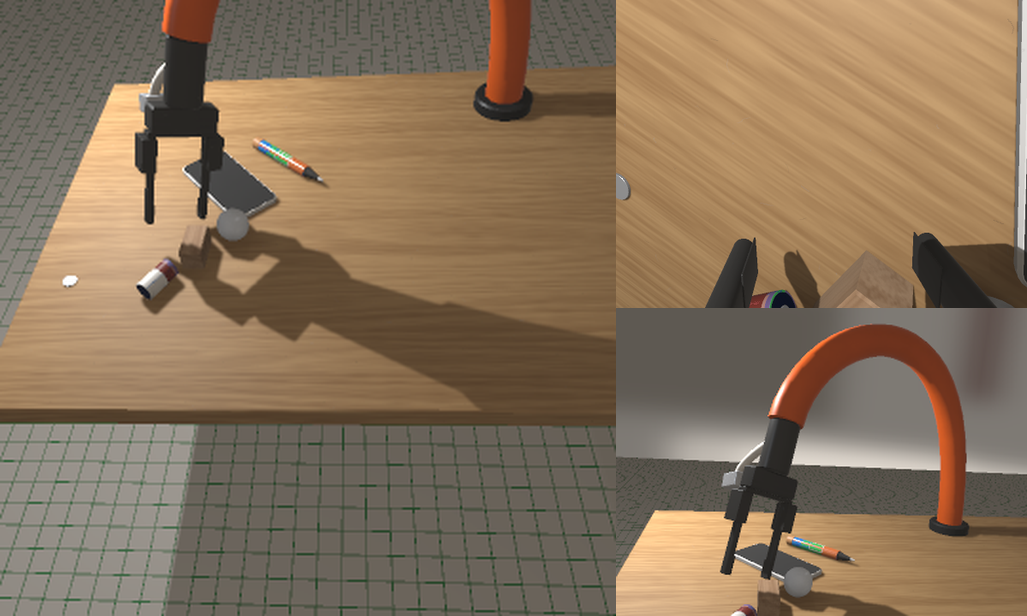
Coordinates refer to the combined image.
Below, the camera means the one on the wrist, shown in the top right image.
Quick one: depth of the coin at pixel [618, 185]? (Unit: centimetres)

Estimated at 19.9 centimetres.

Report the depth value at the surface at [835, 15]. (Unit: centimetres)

The camera is 12.7 centimetres from the surface at [835, 15].

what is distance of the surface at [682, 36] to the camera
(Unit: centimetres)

Estimated at 15.0 centimetres.

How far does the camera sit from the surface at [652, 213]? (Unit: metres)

Estimated at 0.201 metres.

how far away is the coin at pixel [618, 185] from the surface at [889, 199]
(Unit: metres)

My estimate is 0.175 metres.

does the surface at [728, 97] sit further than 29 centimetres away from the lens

no

